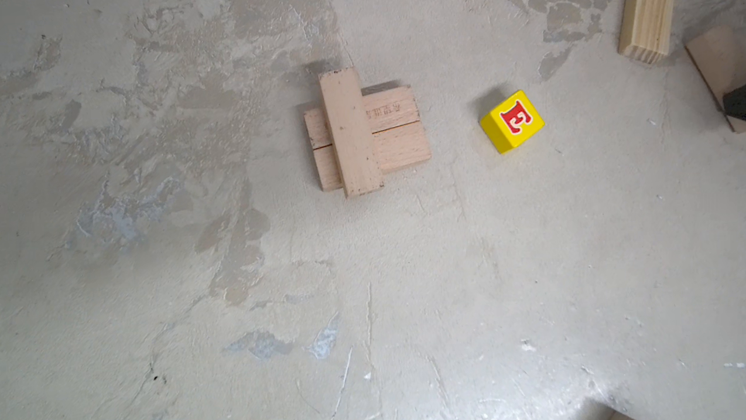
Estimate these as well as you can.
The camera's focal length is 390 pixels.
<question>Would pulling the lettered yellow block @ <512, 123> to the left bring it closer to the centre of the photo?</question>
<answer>yes</answer>
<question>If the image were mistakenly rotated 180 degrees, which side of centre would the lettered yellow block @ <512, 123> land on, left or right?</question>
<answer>left</answer>
